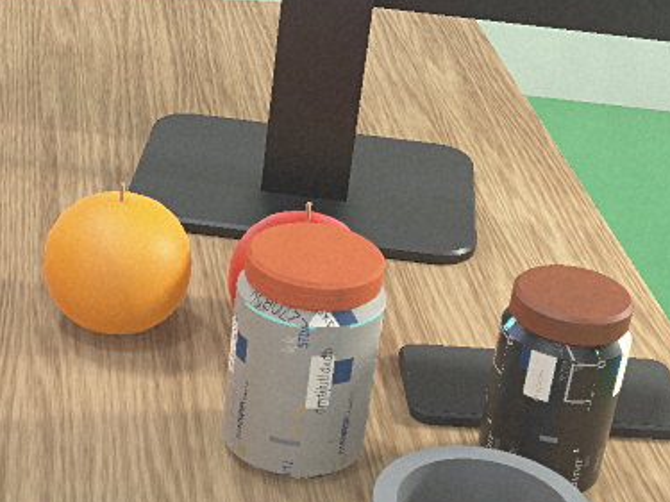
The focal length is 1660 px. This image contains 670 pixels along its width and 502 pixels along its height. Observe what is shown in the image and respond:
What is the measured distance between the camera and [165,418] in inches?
32.61

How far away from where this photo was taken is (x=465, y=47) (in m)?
1.374

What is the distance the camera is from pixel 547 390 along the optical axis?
773mm

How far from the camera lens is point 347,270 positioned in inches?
29.91

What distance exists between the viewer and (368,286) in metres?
0.758

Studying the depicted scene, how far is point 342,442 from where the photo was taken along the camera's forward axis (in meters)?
0.789
